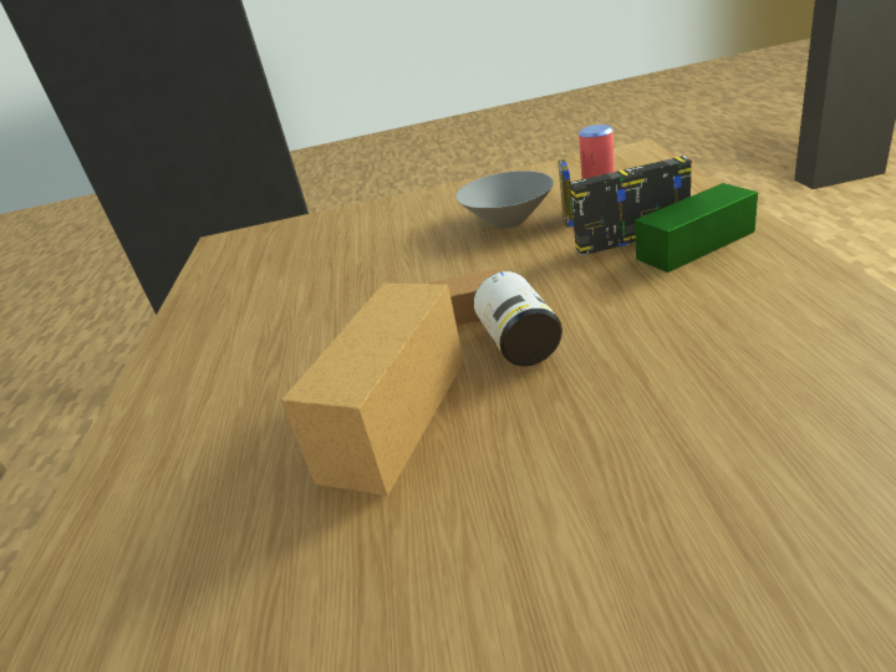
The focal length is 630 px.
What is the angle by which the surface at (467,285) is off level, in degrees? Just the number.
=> 1
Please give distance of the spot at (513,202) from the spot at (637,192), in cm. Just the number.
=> 27.2
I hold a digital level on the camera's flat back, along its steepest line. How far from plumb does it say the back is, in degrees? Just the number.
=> 32
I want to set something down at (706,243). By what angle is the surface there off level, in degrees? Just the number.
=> 90
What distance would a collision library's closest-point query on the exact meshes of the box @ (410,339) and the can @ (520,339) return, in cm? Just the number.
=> 3.6
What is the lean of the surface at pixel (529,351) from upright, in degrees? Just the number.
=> 0
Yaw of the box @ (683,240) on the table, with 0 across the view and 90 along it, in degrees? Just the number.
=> 28
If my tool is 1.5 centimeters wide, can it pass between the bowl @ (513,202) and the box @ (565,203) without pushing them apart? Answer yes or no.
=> No
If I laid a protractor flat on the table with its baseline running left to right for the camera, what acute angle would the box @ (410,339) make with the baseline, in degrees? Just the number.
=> 69
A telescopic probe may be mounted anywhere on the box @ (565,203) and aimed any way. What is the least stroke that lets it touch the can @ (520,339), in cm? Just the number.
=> 26.9
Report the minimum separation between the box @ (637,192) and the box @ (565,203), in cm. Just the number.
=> 8.3
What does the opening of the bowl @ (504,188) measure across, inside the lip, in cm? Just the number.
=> 16.2
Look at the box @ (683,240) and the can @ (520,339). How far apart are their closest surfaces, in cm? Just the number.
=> 19.1
